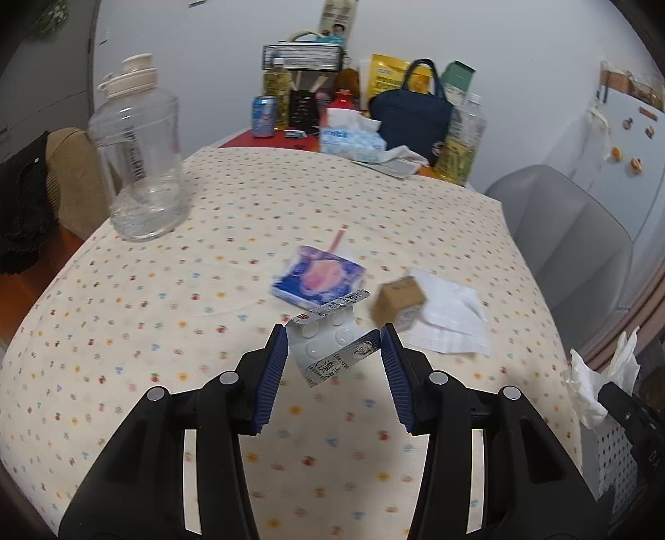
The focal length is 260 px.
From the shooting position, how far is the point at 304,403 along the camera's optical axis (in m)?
0.16

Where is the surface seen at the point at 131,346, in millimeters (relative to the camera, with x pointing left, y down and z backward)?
(172, 69, -161)

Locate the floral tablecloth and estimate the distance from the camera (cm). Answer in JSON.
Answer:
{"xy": [166, 332], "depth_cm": 18.0}

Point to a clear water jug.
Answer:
[139,162]

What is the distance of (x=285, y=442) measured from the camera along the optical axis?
5.43 inches

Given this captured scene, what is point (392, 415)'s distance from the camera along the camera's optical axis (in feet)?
0.53

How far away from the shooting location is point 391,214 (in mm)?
370

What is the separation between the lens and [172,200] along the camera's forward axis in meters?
0.27

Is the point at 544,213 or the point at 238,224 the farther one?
the point at 544,213

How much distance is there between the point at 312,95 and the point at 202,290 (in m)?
0.71

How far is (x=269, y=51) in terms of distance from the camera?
0.59 m

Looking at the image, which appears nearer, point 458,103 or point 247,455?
point 247,455

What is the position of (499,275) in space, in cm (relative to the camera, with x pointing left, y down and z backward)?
(-23.5, 1.4, -30.4)

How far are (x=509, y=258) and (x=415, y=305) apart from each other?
0.27 metres

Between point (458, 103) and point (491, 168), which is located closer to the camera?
point (458, 103)

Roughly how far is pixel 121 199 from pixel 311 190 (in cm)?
28.1

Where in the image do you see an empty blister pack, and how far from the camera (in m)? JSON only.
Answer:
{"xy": [331, 339], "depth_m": 0.127}

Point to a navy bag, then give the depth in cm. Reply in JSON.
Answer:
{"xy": [410, 112], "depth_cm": 52.4}

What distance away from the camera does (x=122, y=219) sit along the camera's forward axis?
0.23 metres

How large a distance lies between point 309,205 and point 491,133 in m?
0.91

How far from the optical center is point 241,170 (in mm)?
422
